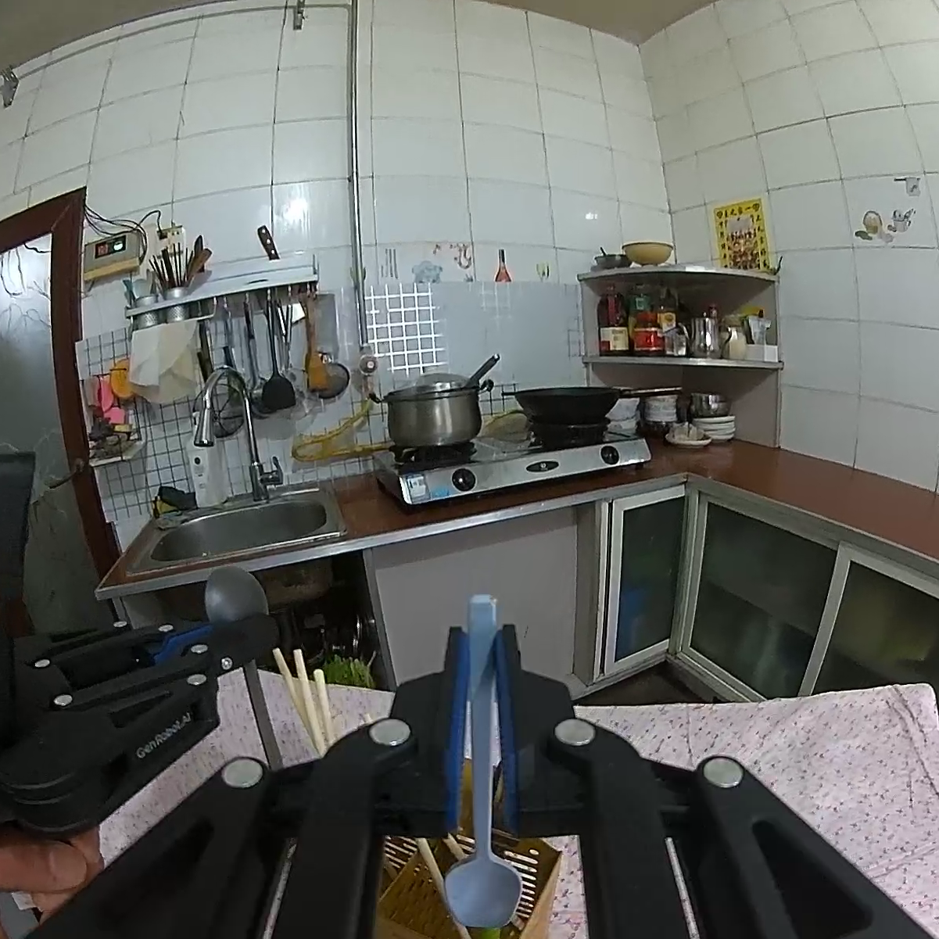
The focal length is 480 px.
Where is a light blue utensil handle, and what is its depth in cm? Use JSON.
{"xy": [483, 626], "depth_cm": 12.0}
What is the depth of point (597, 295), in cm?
166.1
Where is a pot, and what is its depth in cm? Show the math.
Location: (431, 414)
Edge pixels: (431, 382), (437, 446)
Apparent size = sqrt((437 - 431)^2 + (446 - 382)^2) = 64 px
Actual size ≈ 15.8 cm
Distance from the camera = focal length * actual size / apparent size = 480 * 15.8 / 64 = 118.5 cm
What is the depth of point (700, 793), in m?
0.062
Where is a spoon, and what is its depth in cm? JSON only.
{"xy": [470, 876], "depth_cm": 13.1}
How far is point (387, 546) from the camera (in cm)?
103.4
